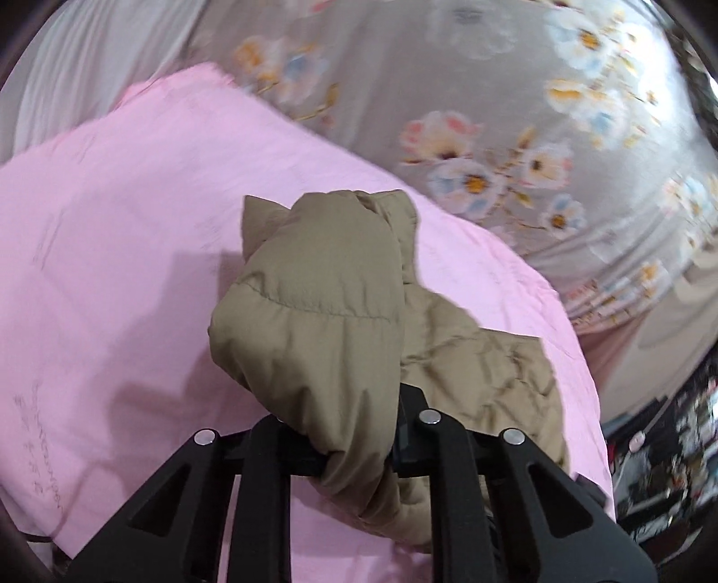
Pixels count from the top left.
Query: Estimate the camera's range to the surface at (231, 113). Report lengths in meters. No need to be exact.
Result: around 0.47 m
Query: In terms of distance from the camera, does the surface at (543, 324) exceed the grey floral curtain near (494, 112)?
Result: yes
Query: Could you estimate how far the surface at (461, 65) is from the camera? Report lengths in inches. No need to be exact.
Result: around 18 in
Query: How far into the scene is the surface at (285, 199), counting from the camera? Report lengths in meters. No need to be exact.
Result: around 0.43 m
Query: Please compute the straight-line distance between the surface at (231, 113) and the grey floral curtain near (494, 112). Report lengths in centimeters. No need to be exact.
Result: around 62 cm
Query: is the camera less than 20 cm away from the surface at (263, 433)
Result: yes
